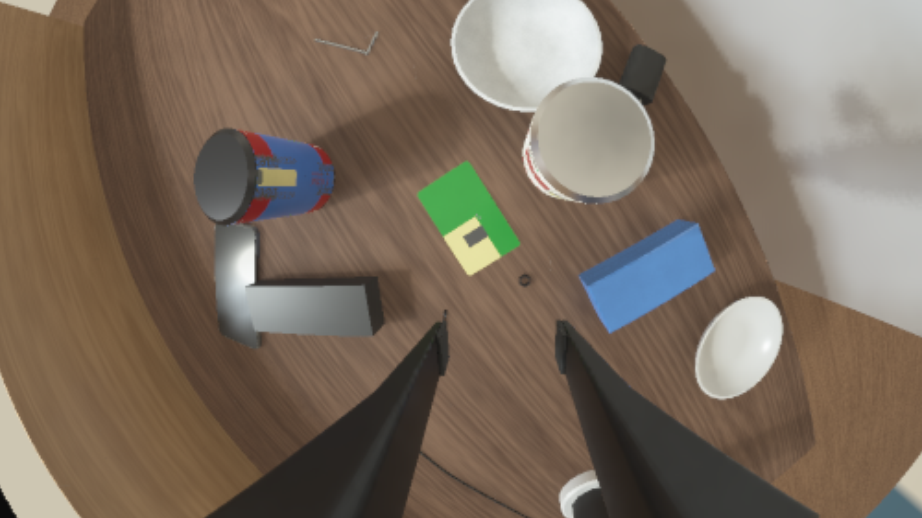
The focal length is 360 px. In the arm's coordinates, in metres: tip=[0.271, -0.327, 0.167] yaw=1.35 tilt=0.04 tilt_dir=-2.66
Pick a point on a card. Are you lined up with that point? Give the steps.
Card: pixel (469, 218)
Where the gripper would land: (505, 260)
Offset right in the image: about -0.031 m
Offset up in the image: about 0.037 m
Image right, in the arm's axes = (cos(yaw), sin(yaw)) = (cos(1.35), sin(1.35)) = (0.219, 0.976)
Image up, in the arm's axes = (-sin(yaw), cos(yaw)) = (-0.976, 0.219)
Move = offset right * image right + offset up * image up = -0.031 * (0.219, 0.976) + 0.037 * (-0.976, 0.219) = (-0.043, -0.022) m
New position = tip + move = (0.271, -0.327) + (-0.043, -0.022) = (0.228, -0.349) m
Length of the move = sqrt((-0.043)^2 + (-0.022)^2) = 0.048 m
Lined up (within 0.02 m)? 0.048 >= 0.02, so no
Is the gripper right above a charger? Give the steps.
Charger: pixel (642, 72)
Where the gripper would land: (505, 260)
Offset right in the image: about 0.117 m
Offset up in the image: about 0.162 m
Image right, in the arm's axes = (cos(yaw), sin(yaw)) = (cos(1.35), sin(1.35)) = (0.219, 0.976)
Image up, in the arm's axes = (-sin(yaw), cos(yaw)) = (-0.976, 0.219)
Move = offset right * image right + offset up * image up = 0.117 * (0.219, 0.976) + 0.162 * (-0.976, 0.219) = (-0.132, 0.150) m
New position = tip + move = (0.271, -0.327) + (-0.132, 0.150) = (0.139, -0.177) m
Length of the move = sqrt((-0.132)^2 + 0.150^2) = 0.200 m
Lined up (within 0.02 m)? 0.200 >= 0.02, so no
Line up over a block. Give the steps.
Block: pixel (648, 273)
Where the gripper would land: (505, 260)
Offset right in the image: about 0.114 m
Offset up in the image: about -0.005 m
Image right, in the arm's axes = (cos(yaw), sin(yaw)) = (cos(1.35), sin(1.35)) = (0.219, 0.976)
Image up, in the arm's axes = (-sin(yaw), cos(yaw)) = (-0.976, 0.219)
Move = offset right * image right + offset up * image up = 0.114 * (0.219, 0.976) + (-0.005) * (-0.976, 0.219) = (0.030, 0.110) m
New position = tip + move = (0.271, -0.327) + (0.030, 0.110) = (0.301, -0.217) m
Length of the move = sqrt(0.030^2 + 0.110^2) = 0.114 m
Lined up to begin with (within 0.02 m)? 0.114 >= 0.02, so no
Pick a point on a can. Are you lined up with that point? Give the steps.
Can: pixel (589, 142)
Where the gripper would land: (505, 260)
Offset right in the image: about 0.048 m
Offset up in the image: about 0.087 m
Image right, in the arm's axes = (cos(yaw), sin(yaw)) = (cos(1.35), sin(1.35)) = (0.219, 0.976)
Image up, in the arm's axes = (-sin(yaw), cos(yaw)) = (-0.976, 0.219)
Move = offset right * image right + offset up * image up = 0.048 * (0.219, 0.976) + 0.087 * (-0.976, 0.219) = (-0.074, 0.066) m
New position = tip + move = (0.271, -0.327) + (-0.074, 0.066) = (0.197, -0.261) m
Length of the move = sqrt((-0.074)^2 + 0.066^2) = 0.099 m
Lined up (within 0.02 m)? 0.099 >= 0.02, so no
